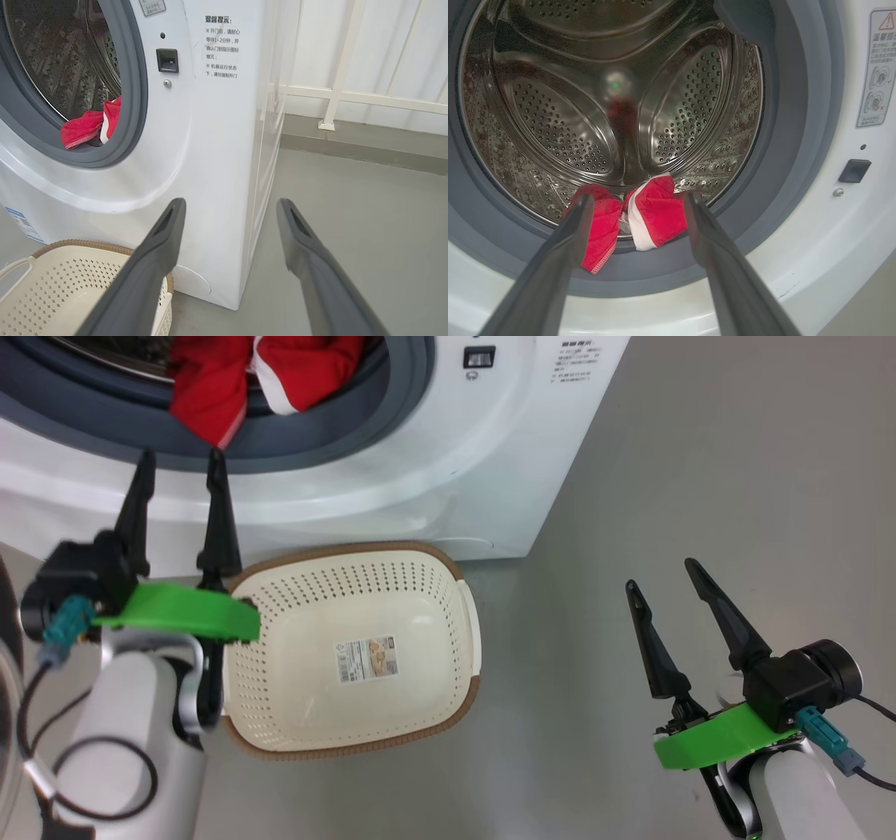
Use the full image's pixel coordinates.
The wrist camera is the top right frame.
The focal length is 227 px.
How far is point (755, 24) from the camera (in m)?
0.161
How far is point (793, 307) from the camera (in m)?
0.263
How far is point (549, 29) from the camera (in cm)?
41.2
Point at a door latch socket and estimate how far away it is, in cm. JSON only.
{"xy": [853, 170], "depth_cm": 18.8}
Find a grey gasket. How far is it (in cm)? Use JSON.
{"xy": [759, 233], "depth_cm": 21.5}
